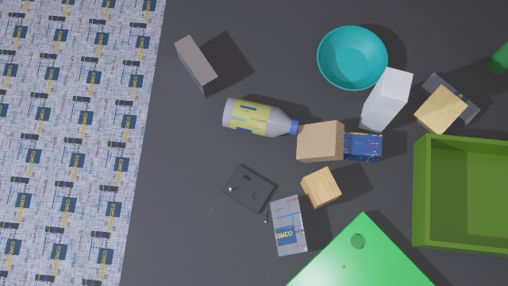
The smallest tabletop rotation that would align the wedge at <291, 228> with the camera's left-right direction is 81°.
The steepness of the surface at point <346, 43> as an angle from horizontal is 37°.
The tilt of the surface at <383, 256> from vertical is 90°.
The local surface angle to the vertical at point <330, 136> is 52°.
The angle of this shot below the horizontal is 75°.
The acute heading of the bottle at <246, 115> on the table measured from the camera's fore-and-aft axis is 74°.
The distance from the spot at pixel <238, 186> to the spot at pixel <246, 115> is 5.2 inches.
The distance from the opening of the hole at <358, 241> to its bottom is 0.9 inches.
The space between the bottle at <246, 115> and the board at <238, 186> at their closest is 2.5 inches.
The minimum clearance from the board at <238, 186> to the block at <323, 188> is 1.9 inches.
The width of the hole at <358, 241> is 1.1 inches.
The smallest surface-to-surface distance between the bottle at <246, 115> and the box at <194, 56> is 1.3 inches.
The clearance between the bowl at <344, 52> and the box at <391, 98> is 0.7 inches.
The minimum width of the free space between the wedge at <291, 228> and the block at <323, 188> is 0.8 inches.
